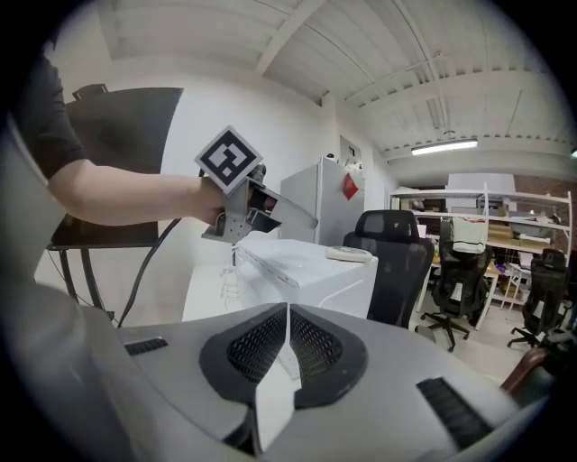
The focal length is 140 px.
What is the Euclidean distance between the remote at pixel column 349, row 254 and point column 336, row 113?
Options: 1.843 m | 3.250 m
1.843 m
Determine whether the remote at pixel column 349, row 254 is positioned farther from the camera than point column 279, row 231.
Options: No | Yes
No
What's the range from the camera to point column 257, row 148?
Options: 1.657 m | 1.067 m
1.067 m
